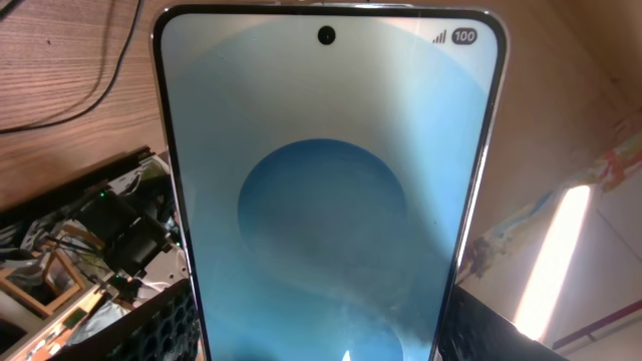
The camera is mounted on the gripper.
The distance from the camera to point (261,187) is 7.5 cm.
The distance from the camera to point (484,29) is 6.2 cm.
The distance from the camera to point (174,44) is 6.4 cm.
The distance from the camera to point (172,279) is 46.4 cm.
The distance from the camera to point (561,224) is 220.1 cm.
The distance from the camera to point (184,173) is 7.4 cm.
